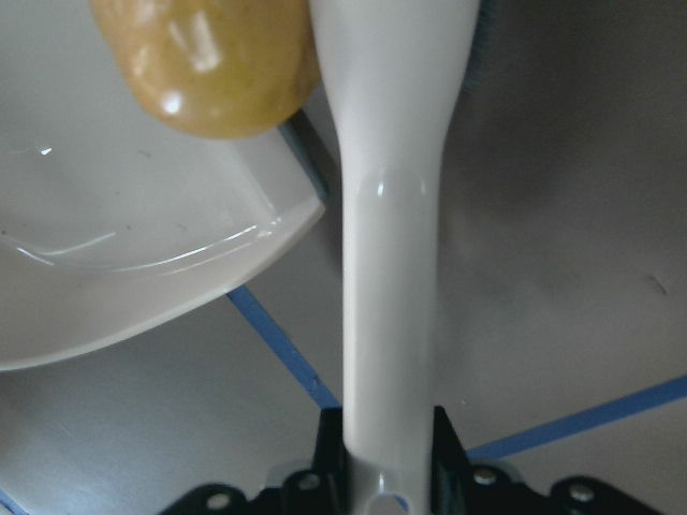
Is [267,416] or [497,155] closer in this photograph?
[497,155]

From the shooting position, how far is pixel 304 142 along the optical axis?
17.2cm

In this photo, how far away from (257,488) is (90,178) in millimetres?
170

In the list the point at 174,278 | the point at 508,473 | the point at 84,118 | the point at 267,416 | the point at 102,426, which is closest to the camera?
the point at 508,473

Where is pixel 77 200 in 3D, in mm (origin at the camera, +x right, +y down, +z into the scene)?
(-108, -22, 198)

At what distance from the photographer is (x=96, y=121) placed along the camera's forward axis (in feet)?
0.595

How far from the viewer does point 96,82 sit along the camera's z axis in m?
0.175

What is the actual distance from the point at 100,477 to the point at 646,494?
0.273m

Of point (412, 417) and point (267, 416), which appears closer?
point (412, 417)

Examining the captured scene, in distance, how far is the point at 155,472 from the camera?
26.4 centimetres

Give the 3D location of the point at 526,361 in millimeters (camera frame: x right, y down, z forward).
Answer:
(68, 41, 192)

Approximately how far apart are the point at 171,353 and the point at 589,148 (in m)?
0.188

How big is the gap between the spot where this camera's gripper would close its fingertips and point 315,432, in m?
0.078

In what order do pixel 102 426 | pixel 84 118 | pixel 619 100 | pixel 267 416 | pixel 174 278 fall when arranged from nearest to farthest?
pixel 619 100 → pixel 84 118 → pixel 174 278 → pixel 267 416 → pixel 102 426

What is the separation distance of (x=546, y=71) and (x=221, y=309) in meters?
0.150

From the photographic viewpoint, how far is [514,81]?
15.1 cm

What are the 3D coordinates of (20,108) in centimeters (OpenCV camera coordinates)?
(-12.3, -5.4, 18.4)

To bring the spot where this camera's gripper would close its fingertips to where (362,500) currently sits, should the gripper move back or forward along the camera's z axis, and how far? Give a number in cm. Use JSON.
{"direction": "back", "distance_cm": 3.4}

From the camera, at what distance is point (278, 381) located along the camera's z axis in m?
0.220

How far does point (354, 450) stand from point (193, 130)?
0.092m

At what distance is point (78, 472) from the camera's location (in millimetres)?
277

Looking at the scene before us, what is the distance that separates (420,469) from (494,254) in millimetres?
81

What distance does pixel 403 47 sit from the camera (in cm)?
11.2

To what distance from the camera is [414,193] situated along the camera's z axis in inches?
4.67

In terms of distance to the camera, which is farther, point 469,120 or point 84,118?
point 84,118

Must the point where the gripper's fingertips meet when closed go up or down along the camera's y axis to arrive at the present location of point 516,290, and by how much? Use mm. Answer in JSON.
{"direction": "up", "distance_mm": 47}

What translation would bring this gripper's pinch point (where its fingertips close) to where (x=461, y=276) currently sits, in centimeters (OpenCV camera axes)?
(3.0, -5.2, 2.2)
